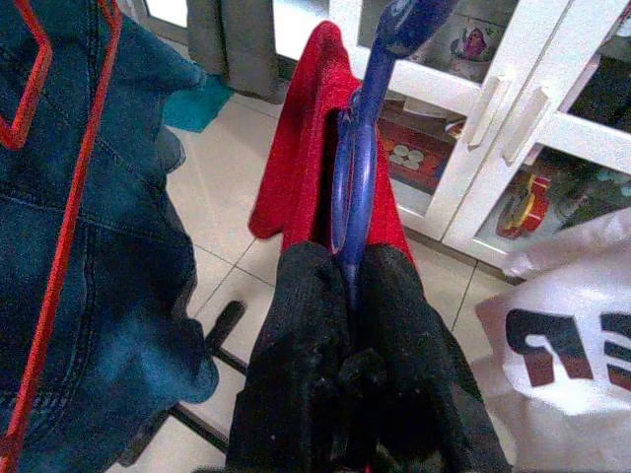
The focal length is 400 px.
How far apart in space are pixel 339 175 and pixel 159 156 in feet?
1.266

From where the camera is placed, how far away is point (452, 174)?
0.794 meters

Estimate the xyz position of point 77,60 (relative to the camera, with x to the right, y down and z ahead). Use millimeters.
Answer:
(-160, -115, 268)

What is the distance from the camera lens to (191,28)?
113.1 cm

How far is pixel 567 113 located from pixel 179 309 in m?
0.624

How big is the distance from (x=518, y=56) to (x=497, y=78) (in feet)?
0.136

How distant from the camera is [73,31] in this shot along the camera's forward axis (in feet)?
0.864

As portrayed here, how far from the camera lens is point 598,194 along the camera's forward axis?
737mm

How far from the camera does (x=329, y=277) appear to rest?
0.076 m

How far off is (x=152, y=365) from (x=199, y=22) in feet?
3.467

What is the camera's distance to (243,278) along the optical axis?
95.8 centimetres

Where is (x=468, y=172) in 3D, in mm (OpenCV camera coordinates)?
(297, -113, 768)

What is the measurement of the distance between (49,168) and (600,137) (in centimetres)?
70.4

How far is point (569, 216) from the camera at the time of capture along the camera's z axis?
31.43 inches

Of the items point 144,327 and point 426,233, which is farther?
point 426,233

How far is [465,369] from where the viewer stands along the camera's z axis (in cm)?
6.4

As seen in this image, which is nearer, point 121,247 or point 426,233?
point 121,247

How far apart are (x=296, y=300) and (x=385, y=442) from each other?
0.086ft

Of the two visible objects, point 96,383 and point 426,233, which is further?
point 426,233

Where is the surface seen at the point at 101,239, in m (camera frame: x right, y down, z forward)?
(-0.165, 0.007, 0.307)

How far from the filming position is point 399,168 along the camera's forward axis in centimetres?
99.8

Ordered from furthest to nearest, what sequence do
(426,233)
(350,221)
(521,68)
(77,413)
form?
(426,233), (521,68), (77,413), (350,221)

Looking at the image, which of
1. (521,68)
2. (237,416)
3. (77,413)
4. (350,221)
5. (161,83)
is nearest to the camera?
(237,416)
